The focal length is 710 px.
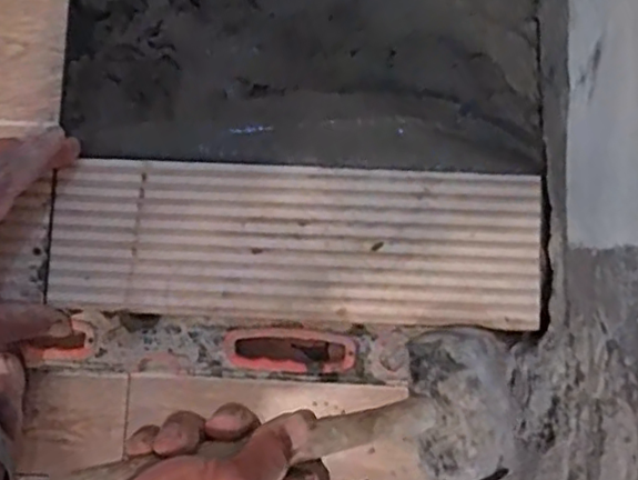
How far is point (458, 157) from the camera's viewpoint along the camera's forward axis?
46.9 cm

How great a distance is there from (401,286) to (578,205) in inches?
4.90

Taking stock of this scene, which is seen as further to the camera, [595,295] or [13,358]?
[13,358]

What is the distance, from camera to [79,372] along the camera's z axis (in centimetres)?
66.9

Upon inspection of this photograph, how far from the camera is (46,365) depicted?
668 mm

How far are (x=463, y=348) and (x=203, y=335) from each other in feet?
1.025

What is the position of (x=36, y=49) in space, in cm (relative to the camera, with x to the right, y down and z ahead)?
(-19.4, -13.1, 47.8)

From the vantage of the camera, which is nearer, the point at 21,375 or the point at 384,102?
the point at 384,102

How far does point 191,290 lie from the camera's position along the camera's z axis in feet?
1.511

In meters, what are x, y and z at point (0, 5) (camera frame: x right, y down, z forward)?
(-0.217, -0.160, 0.474)

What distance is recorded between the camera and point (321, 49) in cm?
49.1

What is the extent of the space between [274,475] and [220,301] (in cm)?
15.5

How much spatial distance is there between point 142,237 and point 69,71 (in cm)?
12.8

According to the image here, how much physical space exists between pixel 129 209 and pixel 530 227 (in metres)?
0.263

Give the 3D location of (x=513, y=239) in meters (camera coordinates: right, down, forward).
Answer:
(0.126, 0.000, 0.462)

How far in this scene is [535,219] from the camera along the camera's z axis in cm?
46.3

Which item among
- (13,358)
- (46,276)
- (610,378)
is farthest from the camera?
(13,358)

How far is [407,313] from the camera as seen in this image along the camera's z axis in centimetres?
45.7

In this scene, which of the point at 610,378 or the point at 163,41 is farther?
the point at 163,41

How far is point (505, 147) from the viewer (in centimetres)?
47.6

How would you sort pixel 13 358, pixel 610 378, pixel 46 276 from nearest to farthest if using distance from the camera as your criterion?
pixel 610 378, pixel 46 276, pixel 13 358

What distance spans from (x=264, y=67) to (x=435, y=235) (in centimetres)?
16.3

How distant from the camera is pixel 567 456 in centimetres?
38.5
